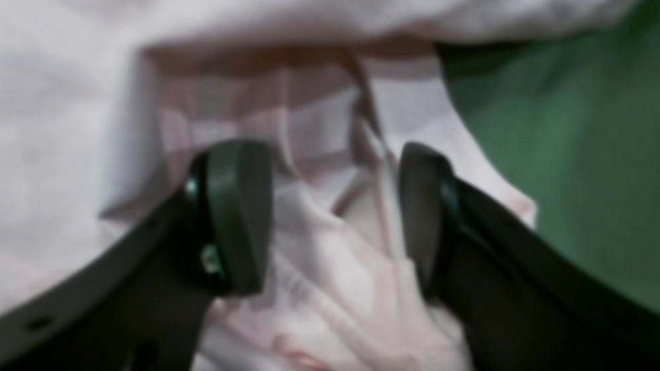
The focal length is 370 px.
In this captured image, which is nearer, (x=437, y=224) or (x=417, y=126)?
(x=437, y=224)

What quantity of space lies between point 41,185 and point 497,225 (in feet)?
0.472

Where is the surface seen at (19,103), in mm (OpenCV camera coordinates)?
(-106, -28, 126)

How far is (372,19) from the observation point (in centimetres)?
11.2

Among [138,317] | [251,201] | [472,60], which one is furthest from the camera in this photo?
[472,60]

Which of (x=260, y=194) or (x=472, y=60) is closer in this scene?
(x=260, y=194)

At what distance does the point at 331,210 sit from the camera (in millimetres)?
112

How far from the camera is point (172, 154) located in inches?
4.45

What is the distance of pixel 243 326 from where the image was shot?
0.109m

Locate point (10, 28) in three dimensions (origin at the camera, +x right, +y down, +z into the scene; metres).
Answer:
(-0.105, -0.052, 0.122)

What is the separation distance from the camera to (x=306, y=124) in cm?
11.2

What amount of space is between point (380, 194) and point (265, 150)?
37mm

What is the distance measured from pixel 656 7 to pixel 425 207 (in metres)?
0.114

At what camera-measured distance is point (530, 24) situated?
12.0cm

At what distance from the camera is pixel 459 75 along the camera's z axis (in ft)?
0.407

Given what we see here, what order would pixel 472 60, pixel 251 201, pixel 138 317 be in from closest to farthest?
pixel 138 317 < pixel 251 201 < pixel 472 60

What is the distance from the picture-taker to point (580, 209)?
0.127 m

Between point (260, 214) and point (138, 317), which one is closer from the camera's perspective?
point (138, 317)

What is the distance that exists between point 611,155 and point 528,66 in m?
0.043

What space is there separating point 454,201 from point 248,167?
50 mm

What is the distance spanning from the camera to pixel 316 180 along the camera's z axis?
112 millimetres

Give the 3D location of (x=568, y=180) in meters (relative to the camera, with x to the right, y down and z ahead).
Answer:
(0.083, -0.002, 0.126)

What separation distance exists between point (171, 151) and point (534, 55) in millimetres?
123
